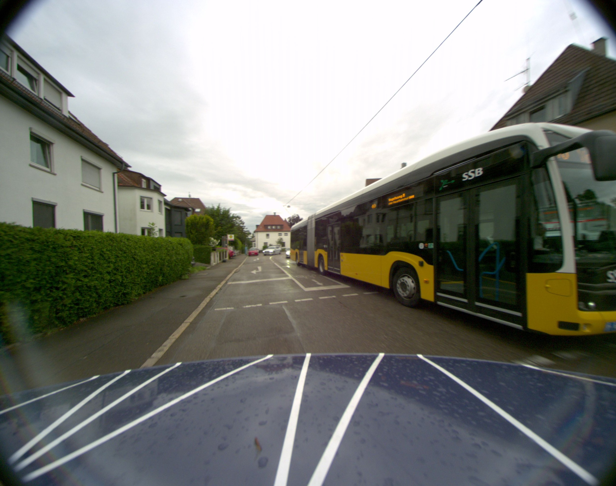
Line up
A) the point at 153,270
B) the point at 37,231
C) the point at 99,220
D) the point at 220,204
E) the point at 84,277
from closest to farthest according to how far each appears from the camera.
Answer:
the point at 84,277, the point at 153,270, the point at 37,231, the point at 99,220, the point at 220,204

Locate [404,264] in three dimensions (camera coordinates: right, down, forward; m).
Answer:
(2.12, 0.44, 4.83)

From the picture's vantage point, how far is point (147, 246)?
715cm

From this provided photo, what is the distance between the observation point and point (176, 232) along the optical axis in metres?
31.0

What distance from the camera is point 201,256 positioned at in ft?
63.4

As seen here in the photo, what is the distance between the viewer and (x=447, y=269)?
3.73 meters

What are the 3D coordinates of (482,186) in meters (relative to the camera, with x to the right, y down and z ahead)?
(2.52, -0.86, 3.15)

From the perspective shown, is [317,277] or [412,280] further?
[317,277]

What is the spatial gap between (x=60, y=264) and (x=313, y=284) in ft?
23.5

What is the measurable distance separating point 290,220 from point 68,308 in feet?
240

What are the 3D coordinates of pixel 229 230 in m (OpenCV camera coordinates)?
(-14.59, -2.73, 39.41)

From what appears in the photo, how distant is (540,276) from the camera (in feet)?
9.16

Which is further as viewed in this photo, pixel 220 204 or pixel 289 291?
pixel 220 204

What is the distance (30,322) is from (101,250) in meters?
1.84

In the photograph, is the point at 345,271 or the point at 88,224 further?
the point at 88,224

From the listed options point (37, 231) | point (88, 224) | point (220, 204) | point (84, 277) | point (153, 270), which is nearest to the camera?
point (84, 277)

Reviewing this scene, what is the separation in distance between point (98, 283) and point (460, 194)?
764 cm

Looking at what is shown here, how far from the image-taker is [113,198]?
1427 cm

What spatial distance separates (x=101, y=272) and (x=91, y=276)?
0.25 meters

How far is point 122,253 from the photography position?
18.9 ft

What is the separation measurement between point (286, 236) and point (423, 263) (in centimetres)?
6845

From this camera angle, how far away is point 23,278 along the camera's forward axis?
11.2ft

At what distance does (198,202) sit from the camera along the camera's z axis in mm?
45245
